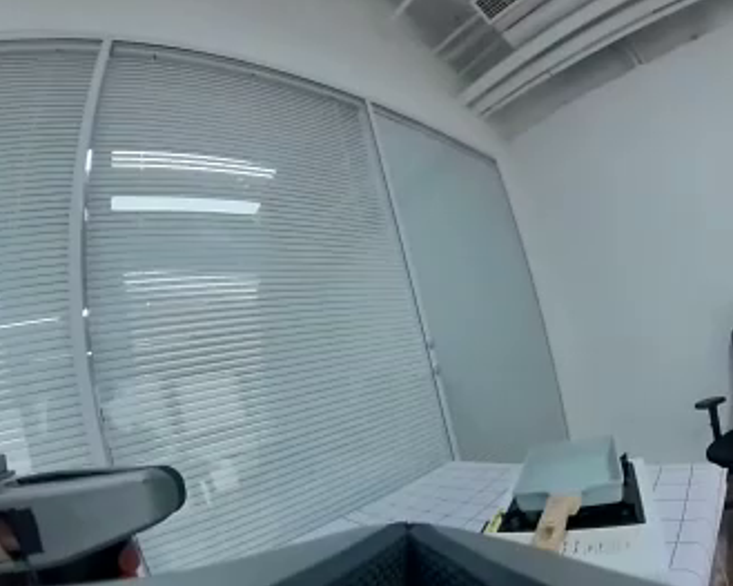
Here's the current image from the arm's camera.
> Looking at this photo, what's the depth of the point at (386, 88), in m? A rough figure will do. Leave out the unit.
1.73
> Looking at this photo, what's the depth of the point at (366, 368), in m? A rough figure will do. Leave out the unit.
1.09
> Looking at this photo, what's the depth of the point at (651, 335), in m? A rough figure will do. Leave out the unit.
1.56
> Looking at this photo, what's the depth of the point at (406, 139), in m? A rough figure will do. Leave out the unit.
1.70
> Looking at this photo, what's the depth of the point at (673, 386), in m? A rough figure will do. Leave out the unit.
1.42
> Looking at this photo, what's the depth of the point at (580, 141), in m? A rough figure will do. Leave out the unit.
1.96
